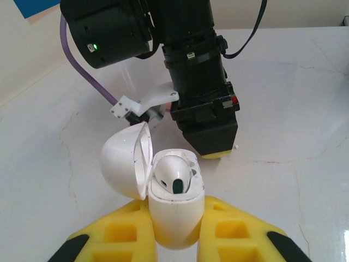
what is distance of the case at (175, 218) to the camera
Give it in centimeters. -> Approx. 7 centimeters
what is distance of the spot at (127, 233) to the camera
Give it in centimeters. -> Approx. 7 centimeters
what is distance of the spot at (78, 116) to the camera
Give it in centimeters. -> Approx. 41 centimeters
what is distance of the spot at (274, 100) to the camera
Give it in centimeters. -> Approx. 35 centimeters
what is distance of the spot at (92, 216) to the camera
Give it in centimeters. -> Approx. 26 centimeters
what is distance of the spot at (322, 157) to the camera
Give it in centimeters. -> Approx. 26 centimeters
